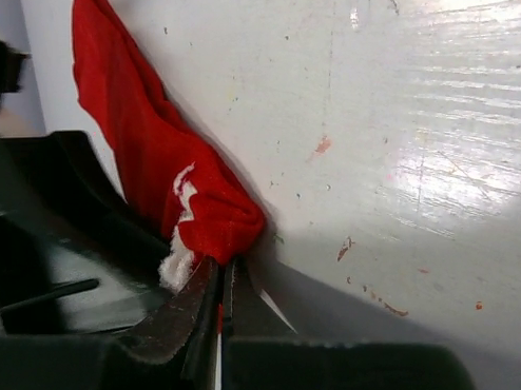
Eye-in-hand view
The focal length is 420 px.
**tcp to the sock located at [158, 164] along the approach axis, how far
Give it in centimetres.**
4.9 centimetres

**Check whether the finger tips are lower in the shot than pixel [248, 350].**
no

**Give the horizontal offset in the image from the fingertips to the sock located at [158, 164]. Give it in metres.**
left: 0.030 metres

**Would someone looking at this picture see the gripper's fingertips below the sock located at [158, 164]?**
yes

